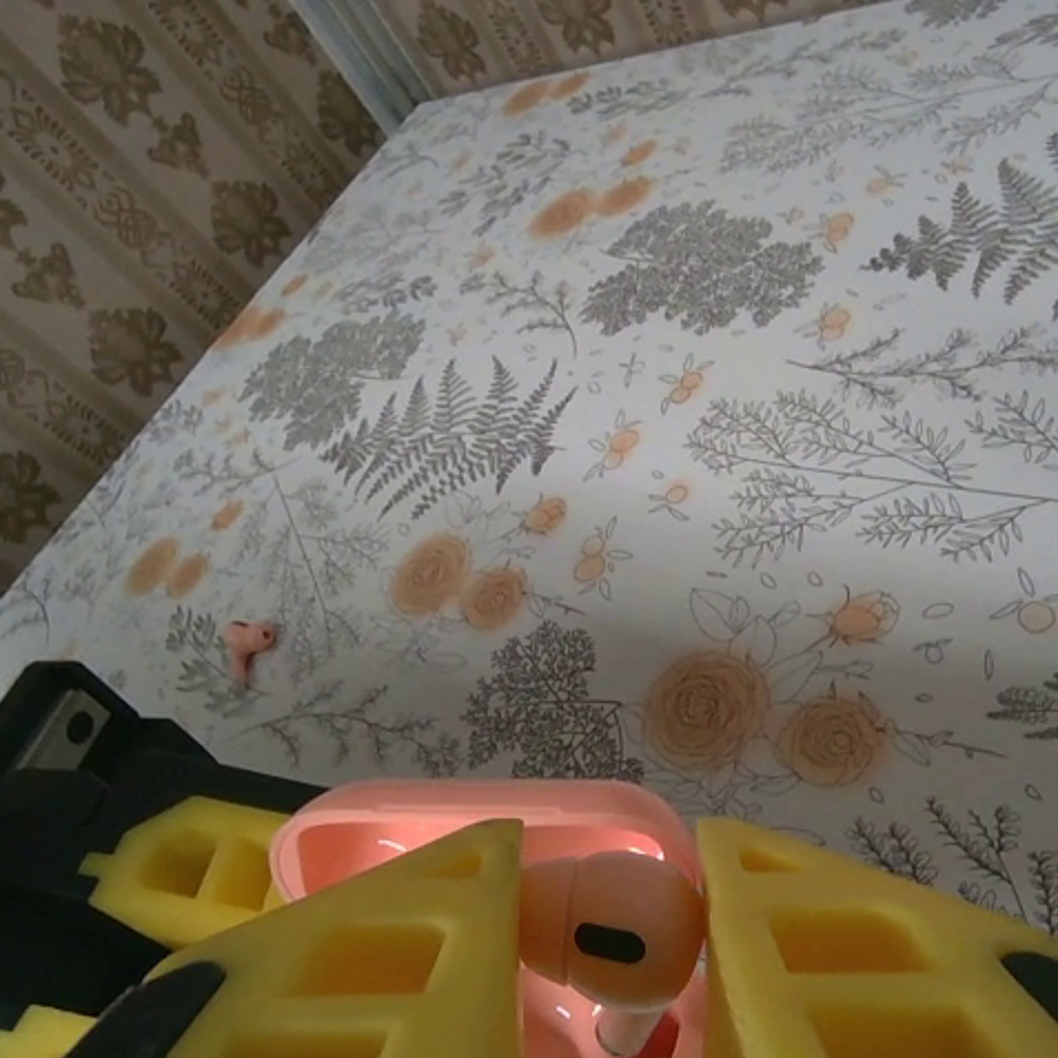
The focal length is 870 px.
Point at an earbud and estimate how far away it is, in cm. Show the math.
Pixel: (608, 921)
Endpoints: (550, 861), (677, 998)
Size in the image = sqrt((677 - 550)**2 + (998 - 861)**2) = 187 px
Real size ~ 1.8 cm
Distance from the camera = focal length * real size / size in the image = 870 * 1.8 / 187 = 8.4 cm
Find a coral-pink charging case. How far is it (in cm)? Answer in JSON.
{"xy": [358, 826], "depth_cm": 11.7}
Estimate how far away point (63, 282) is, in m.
0.618
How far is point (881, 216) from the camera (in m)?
0.360
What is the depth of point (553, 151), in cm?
54.4
